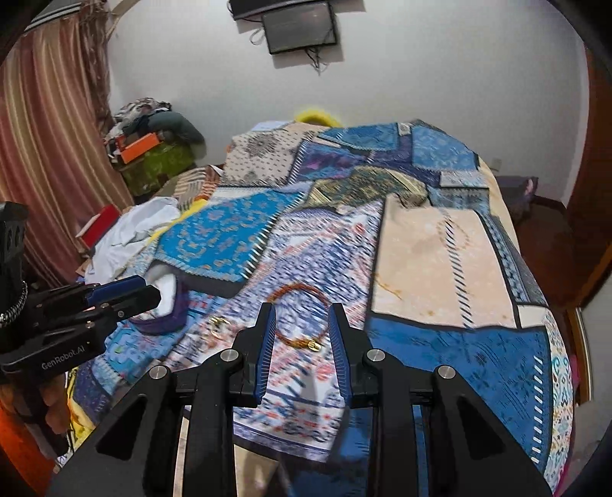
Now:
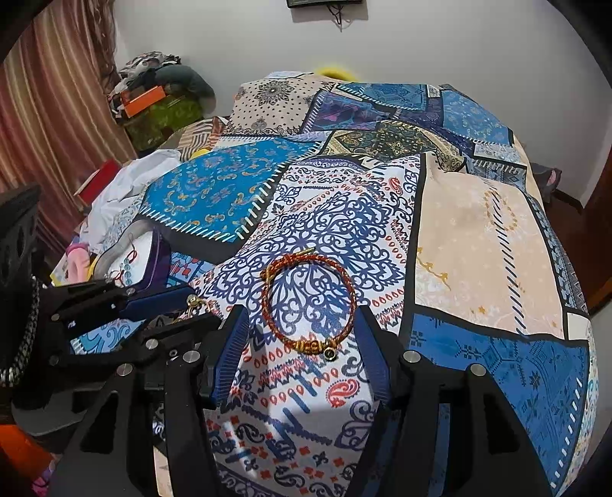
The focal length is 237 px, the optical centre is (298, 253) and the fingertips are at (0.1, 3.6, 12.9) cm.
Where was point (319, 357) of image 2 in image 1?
[308, 350]
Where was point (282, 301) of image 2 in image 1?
[281, 316]
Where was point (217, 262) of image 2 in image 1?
[228, 296]
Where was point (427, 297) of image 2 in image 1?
[384, 307]
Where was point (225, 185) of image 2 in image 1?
[229, 236]
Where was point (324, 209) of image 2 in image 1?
[307, 252]
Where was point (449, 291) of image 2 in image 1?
[402, 302]
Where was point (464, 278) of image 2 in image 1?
[416, 292]
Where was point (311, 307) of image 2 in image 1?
[301, 318]
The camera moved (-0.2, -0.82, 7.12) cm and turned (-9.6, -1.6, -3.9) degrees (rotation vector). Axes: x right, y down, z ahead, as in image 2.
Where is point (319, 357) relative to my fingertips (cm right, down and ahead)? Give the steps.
Same point in image 1: (308, 350)
Lens distortion: small
Without the rotation = (308, 350) rotated by (9.6, 1.6, 3.9) degrees = (309, 307)
Shift in y = 307 - 357 = -50 px
Pixels from centre = 307 - 253 = 54 px
Depth = (focal length * move down - pixels from centre * move ahead) / shift = (237 * (-0.82) - 54 * 7.12) / (-50) = (-194.34 - 384.48) / (-50) = -578.82 / (-50) = 11.6 cm
Right of the camera ~ 1.1 cm
Down from the camera ~ 5.5 cm
From the fingertips = (right, down, depth) - fingertips = (1.1, 5.5, 11.6) - (0.1, 3.6, 12.9) = (1.0, 1.9, -1.3) cm
Between the fingers? maybe
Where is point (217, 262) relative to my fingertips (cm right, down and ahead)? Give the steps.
Same point in image 1: (228, 296)
Lens distortion: small
Without the rotation = (228, 296) rotated by (9.6, 1.6, 3.9) degrees = (235, 251)
Shift in x = 235 - 217 = 18 px
Pixels from centre = 235 - 298 = -63 px
Depth = (focal length * move right - pixels from centre * move ahead) / shift = (237 * (-0.2) - (-63) * 7.12) / 18 = (-47.4 - (-448.56)) / 18 = 401.16 / 18 = 22.3 cm
Right of the camera ~ -7.9 cm
Down from the camera ~ 0.9 cm
From the fingertips = (right, down, depth) - fingertips = (-7.9, 0.9, 22.3) - (0.1, 3.6, 12.9) = (-8.0, -2.7, 9.4) cm
Between the fingers? no
